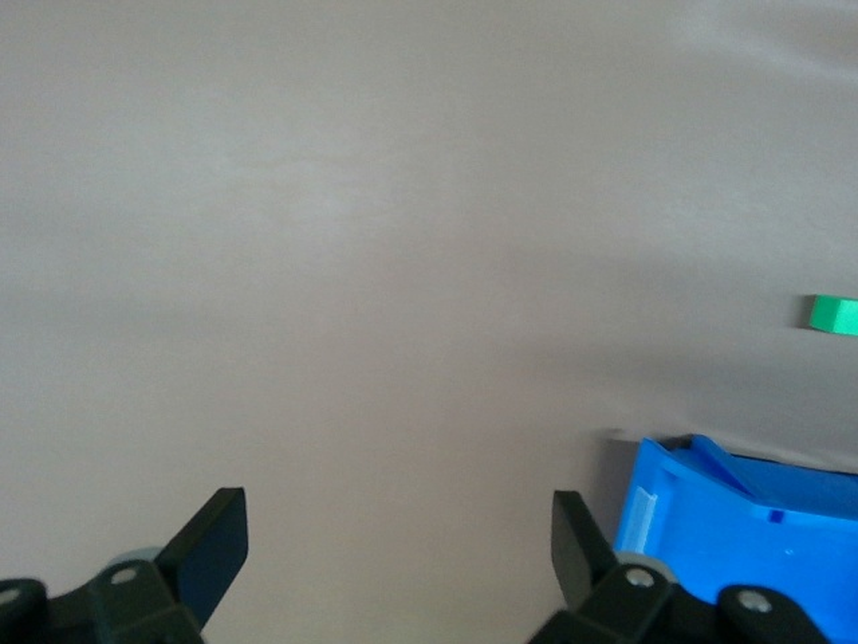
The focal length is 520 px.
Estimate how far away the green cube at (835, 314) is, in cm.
50.5
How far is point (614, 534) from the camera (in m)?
0.599
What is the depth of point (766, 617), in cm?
9.2
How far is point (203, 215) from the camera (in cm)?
56.5
